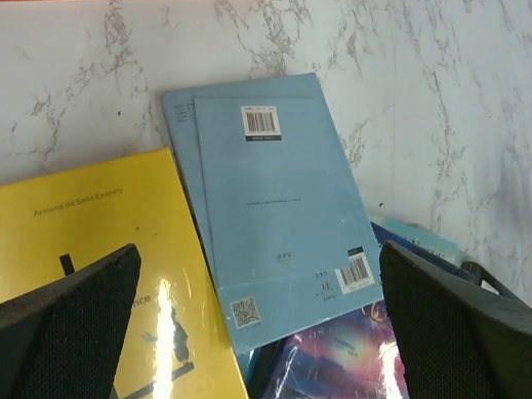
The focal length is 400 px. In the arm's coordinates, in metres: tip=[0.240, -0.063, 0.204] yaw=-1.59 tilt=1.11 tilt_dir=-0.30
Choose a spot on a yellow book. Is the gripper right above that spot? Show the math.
Yellow book: pixel (14, 237)
Going straight down, the gripper lands at: (137, 253)
Error right in the picture: about -0.083 m
Error up in the picture: about 0.008 m
Picture right, in the arm's axes = (cos(yaw), sin(yaw)) = (cos(-1.59), sin(-1.59)) = (-0.019, -1.000)
Picture up, in the arm's axes = (-sin(yaw), cos(yaw)) = (1.000, -0.019)
Move = error right * picture right + error up * picture up = -0.083 * (-0.019, -1.000) + 0.008 * (1.000, -0.019) = (0.010, 0.083) m
Goal = tip + move = (0.240, -0.063) + (0.010, 0.083) = (0.250, 0.020) m
Length of the move = sqrt(0.010^2 + 0.083^2) = 0.084 m
Lined up (within 0.02 m)? 0.084 >= 0.02, so no
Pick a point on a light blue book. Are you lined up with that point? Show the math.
Light blue book: pixel (277, 225)
Going straight down, the gripper lands at: (137, 253)
Error right in the picture: about 0.101 m
Error up in the picture: about 0.023 m
Picture right, in the arm's axes = (cos(yaw), sin(yaw)) = (cos(-1.59), sin(-1.59)) = (-0.019, -1.000)
Picture up, in the arm's axes = (-sin(yaw), cos(yaw)) = (1.000, -0.019)
Move = error right * picture right + error up * picture up = 0.101 * (-0.019, -1.000) + 0.023 * (1.000, -0.019) = (0.021, -0.101) m
Goal = tip + move = (0.240, -0.063) + (0.021, -0.101) = (0.261, -0.164) m
Length of the move = sqrt(0.021^2 + (-0.101)^2) = 0.103 m
Lined up (within 0.02 m)? 0.103 >= 0.02, so no
